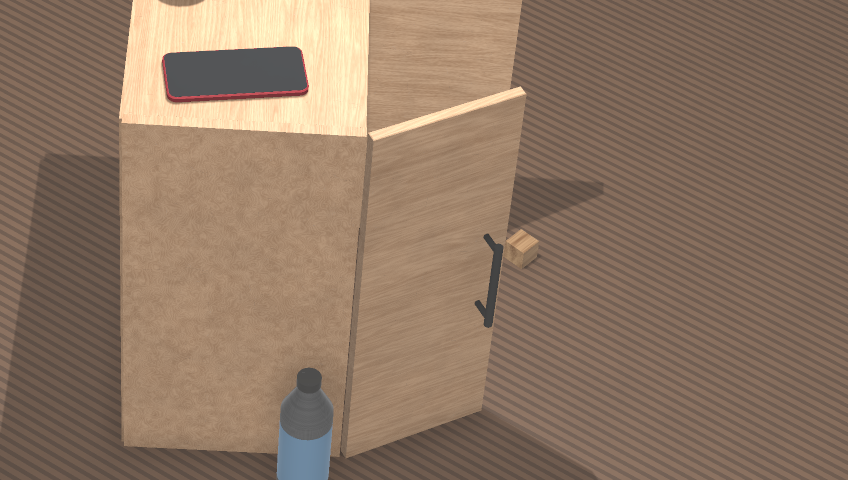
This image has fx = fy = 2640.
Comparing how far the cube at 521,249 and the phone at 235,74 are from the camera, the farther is the cube.
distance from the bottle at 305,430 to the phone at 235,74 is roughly 0.47 m
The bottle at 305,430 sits 3.19 m from the camera.
